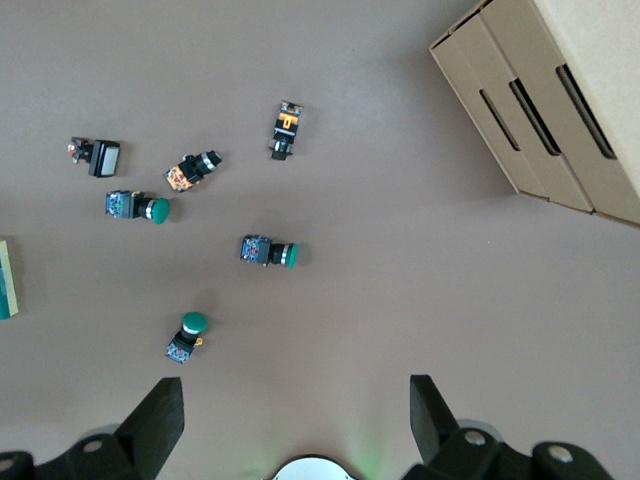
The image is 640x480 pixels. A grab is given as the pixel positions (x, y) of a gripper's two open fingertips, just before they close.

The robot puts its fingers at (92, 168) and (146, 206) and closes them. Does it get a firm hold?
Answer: No

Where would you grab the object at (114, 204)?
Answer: [[140, 222], [142, 185]]

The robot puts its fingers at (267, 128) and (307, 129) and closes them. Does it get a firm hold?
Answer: Yes

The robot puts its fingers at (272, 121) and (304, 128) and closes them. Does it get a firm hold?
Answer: Yes

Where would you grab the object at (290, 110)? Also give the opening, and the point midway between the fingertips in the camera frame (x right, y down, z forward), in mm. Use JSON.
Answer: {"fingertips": [[269, 129], [304, 137]], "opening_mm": 49, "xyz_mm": [-49, -149, 534]}

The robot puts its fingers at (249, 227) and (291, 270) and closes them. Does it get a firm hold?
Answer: Yes

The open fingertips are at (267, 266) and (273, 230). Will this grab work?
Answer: Yes

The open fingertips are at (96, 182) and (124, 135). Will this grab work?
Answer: Yes

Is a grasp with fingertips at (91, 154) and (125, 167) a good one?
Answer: Yes

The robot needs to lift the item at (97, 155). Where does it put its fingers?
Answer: [[103, 134], [110, 182]]

